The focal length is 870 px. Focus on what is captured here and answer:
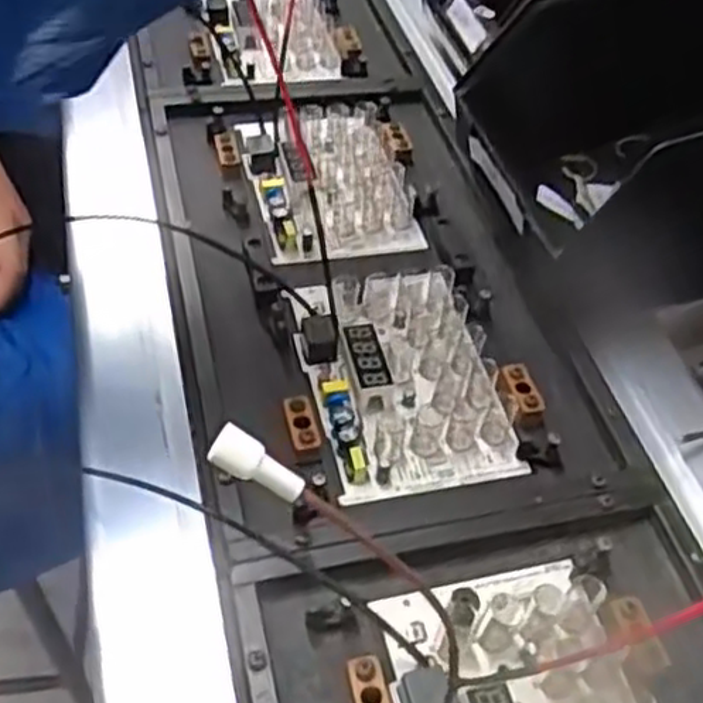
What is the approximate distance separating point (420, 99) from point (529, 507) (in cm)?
33.4

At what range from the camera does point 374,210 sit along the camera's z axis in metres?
0.524

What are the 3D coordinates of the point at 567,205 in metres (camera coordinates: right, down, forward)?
(0.120, -0.081, 0.479)

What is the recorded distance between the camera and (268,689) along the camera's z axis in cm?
31.9

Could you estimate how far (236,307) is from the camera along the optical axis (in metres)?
0.439

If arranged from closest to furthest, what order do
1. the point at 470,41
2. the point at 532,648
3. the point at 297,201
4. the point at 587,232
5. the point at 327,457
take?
the point at 532,648, the point at 327,457, the point at 587,232, the point at 297,201, the point at 470,41

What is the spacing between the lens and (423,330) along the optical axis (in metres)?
0.458

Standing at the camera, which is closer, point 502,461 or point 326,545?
point 326,545

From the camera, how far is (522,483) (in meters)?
0.403

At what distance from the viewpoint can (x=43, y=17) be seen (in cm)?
31.8

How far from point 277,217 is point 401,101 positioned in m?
0.164

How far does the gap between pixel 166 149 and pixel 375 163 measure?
0.437ft

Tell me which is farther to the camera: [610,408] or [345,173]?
[345,173]

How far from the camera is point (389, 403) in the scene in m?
0.420

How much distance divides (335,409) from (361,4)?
0.438 meters

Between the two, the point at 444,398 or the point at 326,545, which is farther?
the point at 444,398

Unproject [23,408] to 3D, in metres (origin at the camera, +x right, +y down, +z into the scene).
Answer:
(-0.231, 0.040, 0.620)

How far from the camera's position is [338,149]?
1.852ft

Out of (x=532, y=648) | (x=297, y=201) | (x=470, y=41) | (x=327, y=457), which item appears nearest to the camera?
(x=532, y=648)

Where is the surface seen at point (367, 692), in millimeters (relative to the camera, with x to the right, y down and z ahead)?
(6, 124, 321)

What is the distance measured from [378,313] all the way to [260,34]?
29.4 cm

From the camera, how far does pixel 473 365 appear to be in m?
0.442

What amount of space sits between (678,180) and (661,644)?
0.236m
